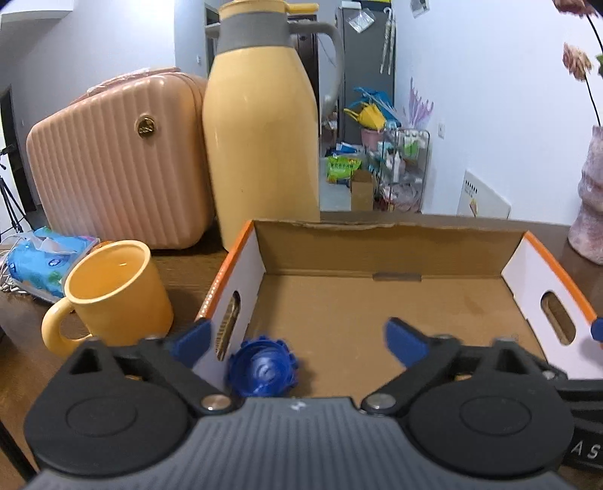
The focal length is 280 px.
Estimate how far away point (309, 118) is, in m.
0.30
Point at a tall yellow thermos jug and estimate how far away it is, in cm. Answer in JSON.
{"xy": [260, 118], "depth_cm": 26.8}
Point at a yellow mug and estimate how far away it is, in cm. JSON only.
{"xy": [122, 307], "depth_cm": 19.9}
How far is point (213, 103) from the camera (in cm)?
26.7
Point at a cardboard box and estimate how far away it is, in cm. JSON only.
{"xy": [361, 182], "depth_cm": 195.7}
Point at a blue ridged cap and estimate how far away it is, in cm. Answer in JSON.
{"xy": [262, 368], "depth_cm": 20.2}
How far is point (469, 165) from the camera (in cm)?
119.7
